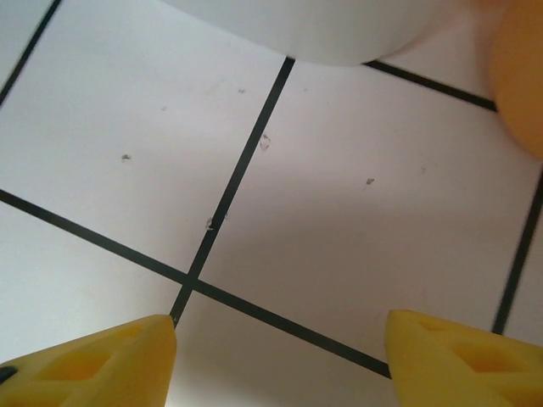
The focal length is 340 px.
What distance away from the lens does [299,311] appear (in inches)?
4.41

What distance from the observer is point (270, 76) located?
0.415ft

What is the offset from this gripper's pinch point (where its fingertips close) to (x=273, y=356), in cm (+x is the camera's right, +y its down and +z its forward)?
(-0.1, 1.5, 1.7)

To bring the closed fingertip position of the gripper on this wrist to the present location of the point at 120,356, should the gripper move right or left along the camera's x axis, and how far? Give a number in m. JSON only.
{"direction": "left", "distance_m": 0.033}

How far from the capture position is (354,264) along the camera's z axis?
114 mm

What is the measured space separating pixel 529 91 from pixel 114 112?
13.9 cm

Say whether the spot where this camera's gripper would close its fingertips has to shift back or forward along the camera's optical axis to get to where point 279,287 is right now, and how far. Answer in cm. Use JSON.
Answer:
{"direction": "forward", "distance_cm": 2.1}

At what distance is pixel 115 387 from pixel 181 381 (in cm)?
5.5

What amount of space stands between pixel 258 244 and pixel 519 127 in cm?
9.6

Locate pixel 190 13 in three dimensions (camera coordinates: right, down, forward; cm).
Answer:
(-3.2, -7.6, 13.1)

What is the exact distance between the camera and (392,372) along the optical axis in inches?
3.51

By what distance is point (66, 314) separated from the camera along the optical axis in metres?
0.116

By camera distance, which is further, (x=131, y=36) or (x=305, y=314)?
(x=131, y=36)

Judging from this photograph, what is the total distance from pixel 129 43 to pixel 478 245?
15.0 cm

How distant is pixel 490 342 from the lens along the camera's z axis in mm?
70

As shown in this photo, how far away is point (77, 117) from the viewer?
0.419 ft

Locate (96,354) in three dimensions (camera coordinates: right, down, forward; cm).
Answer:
(-3.7, 3.1, 7.0)

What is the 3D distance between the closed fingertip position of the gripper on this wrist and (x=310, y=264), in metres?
0.028

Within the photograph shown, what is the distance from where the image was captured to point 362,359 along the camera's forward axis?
109 mm

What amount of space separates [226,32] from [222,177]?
58 mm

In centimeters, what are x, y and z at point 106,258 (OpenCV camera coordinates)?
(-5.9, 1.8, 11.8)

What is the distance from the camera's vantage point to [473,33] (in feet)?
0.407

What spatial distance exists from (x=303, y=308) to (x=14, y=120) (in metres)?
0.131
